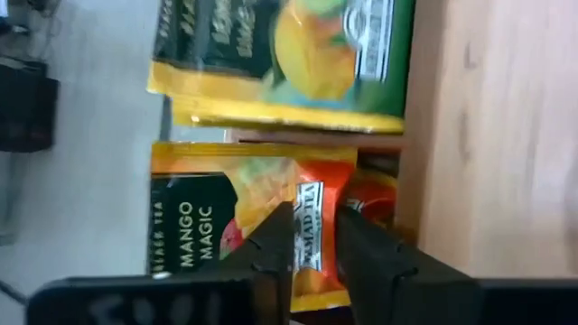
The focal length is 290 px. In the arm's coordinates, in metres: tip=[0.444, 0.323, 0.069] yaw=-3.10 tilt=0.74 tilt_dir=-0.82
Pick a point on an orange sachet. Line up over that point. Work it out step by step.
Orange sachet: pixel (311, 229)
Where the gripper would land: (318, 216)
Error right in the picture ~ 0.001 m
Error up in the picture ~ -0.005 m
Picture right, in the arm's axes = (cos(yaw), sin(yaw)) = (cos(-3.10), sin(-3.10)) = (-0.999, -0.042)
Picture up, in the arm's axes = (-sin(yaw), cos(yaw)) = (0.042, -0.999)
Move = error right * picture right + error up * picture up = 0.001 * (-0.999, -0.042) + (-0.005) * (0.042, -0.999) = (-0.001, 0.005) m
Target = tip + move = (0.444, 0.323) + (-0.001, 0.005) = (0.443, 0.328) m
Length of the move = sqrt((-0.001)**2 + 0.005**2) = 0.005 m
Lined up before moving (within 0.02 m)? 0.005 < 0.02, so yes
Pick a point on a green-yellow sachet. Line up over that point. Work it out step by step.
Green-yellow sachet: pixel (281, 54)
Where the gripper would land: (318, 216)
Error right in the picture ~ -0.007 m
Error up in the picture ~ 0.061 m
Picture right, in the arm's axes = (cos(yaw), sin(yaw)) = (cos(-3.10), sin(-3.10)) = (-0.999, -0.042)
Picture up, in the arm's axes = (-sin(yaw), cos(yaw)) = (0.042, -0.999)
Move = error right * picture right + error up * picture up = -0.007 * (-0.999, -0.042) + 0.061 * (0.042, -0.999) = (0.010, -0.061) m
Target = tip + move = (0.444, 0.323) + (0.010, -0.061) = (0.454, 0.262) m
Length of the move = sqrt(0.010**2 + (-0.061)**2) = 0.062 m
Lined up before moving (within 0.02 m)? 0.062 >= 0.02, so no
